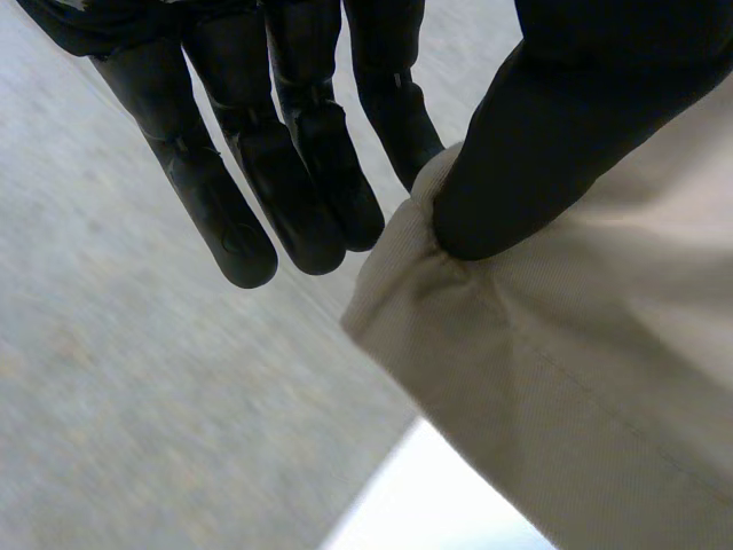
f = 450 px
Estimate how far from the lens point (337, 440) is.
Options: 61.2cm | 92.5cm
61.2cm
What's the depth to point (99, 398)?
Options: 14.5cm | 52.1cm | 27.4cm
52.1cm
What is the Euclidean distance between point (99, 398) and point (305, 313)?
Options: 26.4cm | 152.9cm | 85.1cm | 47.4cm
26.4cm
